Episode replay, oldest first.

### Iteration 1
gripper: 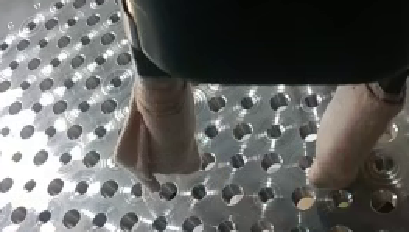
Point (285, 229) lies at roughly 7in from the camera.
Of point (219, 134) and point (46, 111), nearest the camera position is point (219, 134).

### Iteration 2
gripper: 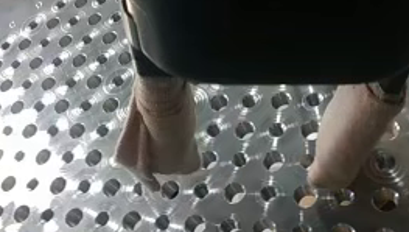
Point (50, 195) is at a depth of 8in.
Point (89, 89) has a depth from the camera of 9in.
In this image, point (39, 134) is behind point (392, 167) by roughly 3in.
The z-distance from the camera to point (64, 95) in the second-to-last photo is 10in.
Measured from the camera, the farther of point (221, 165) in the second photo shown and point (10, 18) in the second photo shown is point (10, 18) in the second photo shown.
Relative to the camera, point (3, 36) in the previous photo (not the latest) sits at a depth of 11in.
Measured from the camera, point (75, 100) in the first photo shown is 9in away.
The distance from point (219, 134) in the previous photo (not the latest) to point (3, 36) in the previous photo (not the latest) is 6in.
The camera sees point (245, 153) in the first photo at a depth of 7in.
